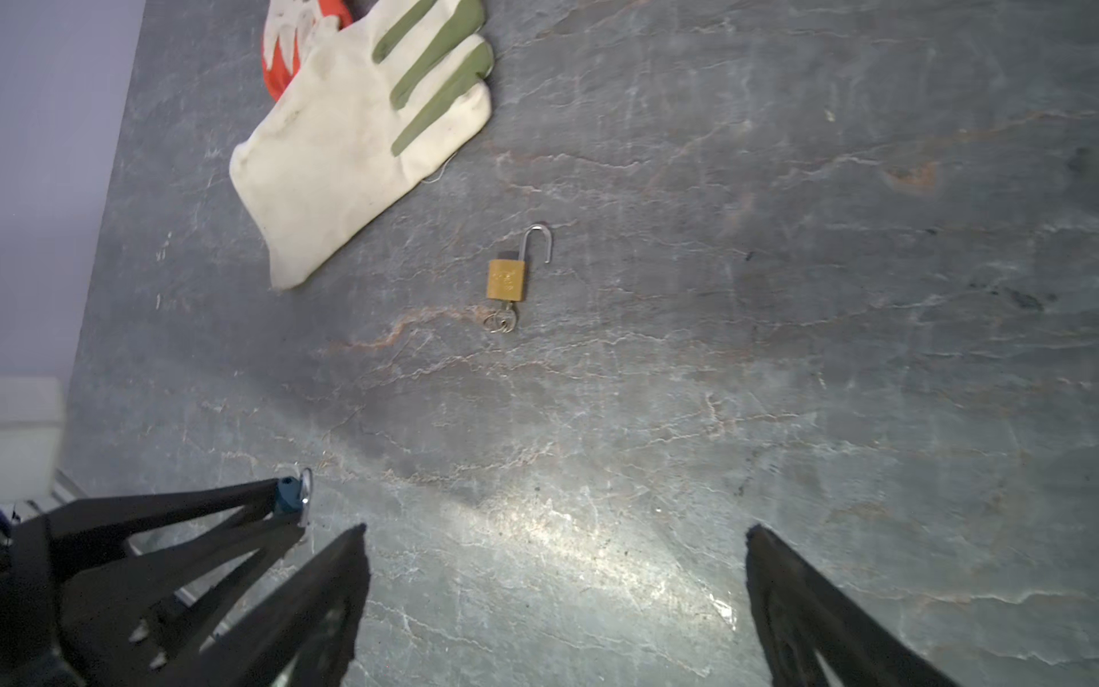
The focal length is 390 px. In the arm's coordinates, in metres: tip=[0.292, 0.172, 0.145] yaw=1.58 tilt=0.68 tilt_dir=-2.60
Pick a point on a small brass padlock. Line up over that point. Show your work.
Small brass padlock: at (505, 270)
Going straight down, the gripper lands at: (641, 451)
Offset right in the picture ≈ -0.082 m
Offset up in the picture ≈ 0.103 m
Picture right, in the arm's axes = (cos(yaw), sin(yaw)) = (cos(1.58), sin(1.58)) = (-0.009, 1.000)
Picture up, in the arm's axes = (-sin(yaw), cos(yaw)) = (-1.000, -0.009)
Move = offset right · picture right + offset up · picture up = -0.082 · (-0.009, 1.000) + 0.103 · (-1.000, -0.009) = (-0.102, -0.083) m
Goal = tip + move = (0.292, 0.172) + (-0.102, -0.083) = (0.190, 0.089) m
Length of the move = √((-0.102)² + (-0.083)²) = 0.132 m
Lined up before moving (within 0.02 m)? 0.132 ≥ 0.02, so no
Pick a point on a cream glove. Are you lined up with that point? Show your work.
Cream glove: at (383, 103)
Going straight down, the gripper lands at: (641, 451)
Offset right in the picture ≈ -0.190 m
Offset up in the picture ≈ 0.236 m
Picture right, in the arm's axes = (cos(yaw), sin(yaw)) = (cos(1.58), sin(1.58)) = (-0.009, 1.000)
Picture up, in the arm's axes = (-sin(yaw), cos(yaw)) = (-1.000, -0.009)
Move = offset right · picture right + offset up · picture up = -0.190 · (-0.009, 1.000) + 0.236 · (-1.000, -0.009) = (-0.234, -0.192) m
Goal = tip + move = (0.292, 0.172) + (-0.234, -0.192) = (0.058, -0.020) m
Length of the move = √((-0.234)² + (-0.192)²) = 0.303 m
Lined up (within 0.02 m)? 0.303 ≥ 0.02, so no
